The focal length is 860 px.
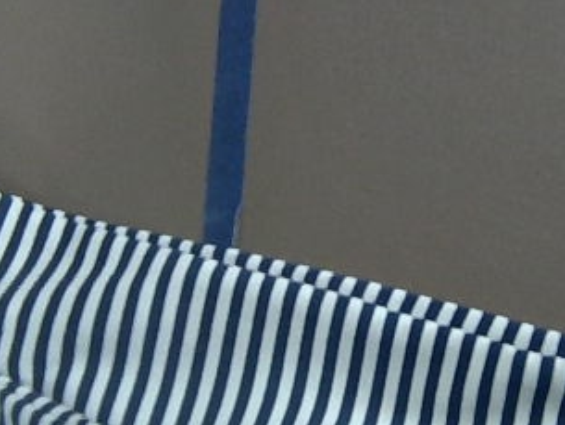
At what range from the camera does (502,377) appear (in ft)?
0.621

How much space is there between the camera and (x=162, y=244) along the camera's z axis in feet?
0.727

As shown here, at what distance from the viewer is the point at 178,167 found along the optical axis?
8.88 inches

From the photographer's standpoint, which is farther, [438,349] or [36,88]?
[36,88]

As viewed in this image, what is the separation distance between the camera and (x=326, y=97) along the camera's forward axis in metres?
0.216

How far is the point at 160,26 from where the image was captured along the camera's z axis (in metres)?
0.231

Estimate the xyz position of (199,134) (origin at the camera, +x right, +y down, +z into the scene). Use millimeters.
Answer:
(-21, -20, 225)

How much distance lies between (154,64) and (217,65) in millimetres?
18

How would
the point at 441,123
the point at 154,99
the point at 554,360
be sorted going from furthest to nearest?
the point at 154,99 → the point at 441,123 → the point at 554,360

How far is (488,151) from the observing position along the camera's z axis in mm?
203

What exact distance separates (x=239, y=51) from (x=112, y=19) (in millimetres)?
38

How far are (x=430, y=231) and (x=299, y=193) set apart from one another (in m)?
0.035

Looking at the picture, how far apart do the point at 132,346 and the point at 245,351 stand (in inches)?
1.13

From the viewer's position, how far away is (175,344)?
8.40 inches

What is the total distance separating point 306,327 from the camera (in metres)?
0.205

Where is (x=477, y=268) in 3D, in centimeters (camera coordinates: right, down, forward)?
(4.6, 1.3, 20.0)

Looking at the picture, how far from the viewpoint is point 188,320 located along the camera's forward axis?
213 millimetres

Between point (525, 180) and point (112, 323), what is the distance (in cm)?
10.7

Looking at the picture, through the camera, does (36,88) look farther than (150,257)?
Yes

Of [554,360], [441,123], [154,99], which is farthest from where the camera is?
[154,99]

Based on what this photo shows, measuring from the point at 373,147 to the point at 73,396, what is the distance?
9.5 cm

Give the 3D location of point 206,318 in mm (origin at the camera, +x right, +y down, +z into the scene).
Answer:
(-18, 26, 212)
